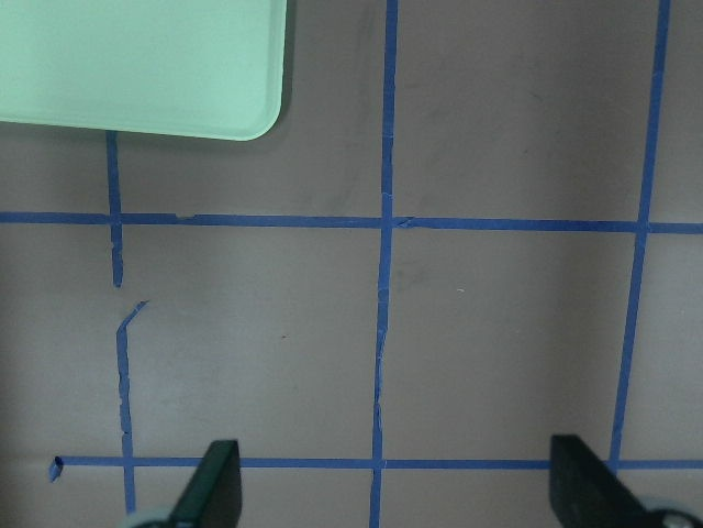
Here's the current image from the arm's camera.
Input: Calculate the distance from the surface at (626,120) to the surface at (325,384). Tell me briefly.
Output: My estimate is 36.3 centimetres.
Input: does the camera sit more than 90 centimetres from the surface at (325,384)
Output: No
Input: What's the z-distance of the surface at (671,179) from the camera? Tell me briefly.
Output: Its depth is about 46.0 centimetres.
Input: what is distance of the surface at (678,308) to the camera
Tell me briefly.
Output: Close to 48.1 centimetres.
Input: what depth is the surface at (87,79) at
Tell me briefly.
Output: That's 43.1 centimetres.
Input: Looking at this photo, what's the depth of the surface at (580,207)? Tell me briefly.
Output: 46.2 centimetres, roughly.
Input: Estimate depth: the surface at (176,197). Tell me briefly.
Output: Approximately 45.4 centimetres.
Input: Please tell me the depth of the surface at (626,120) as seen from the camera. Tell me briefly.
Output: It's 45.0 centimetres away.
